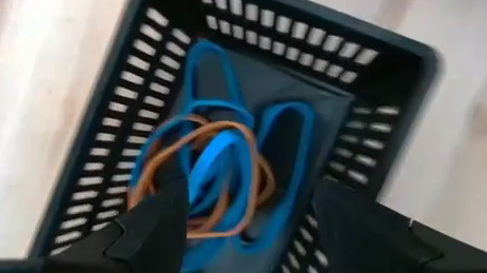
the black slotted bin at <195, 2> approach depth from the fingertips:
5.8cm.
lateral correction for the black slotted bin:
Left 2.2cm.
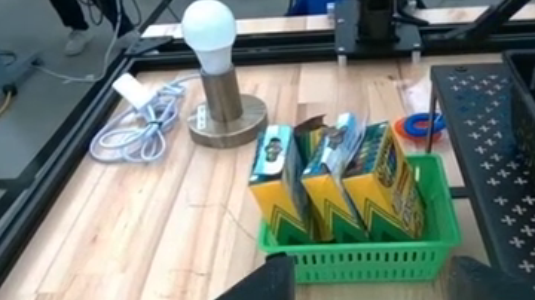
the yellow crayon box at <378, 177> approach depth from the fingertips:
24.9cm.
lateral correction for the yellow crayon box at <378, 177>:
Right 2.4cm.
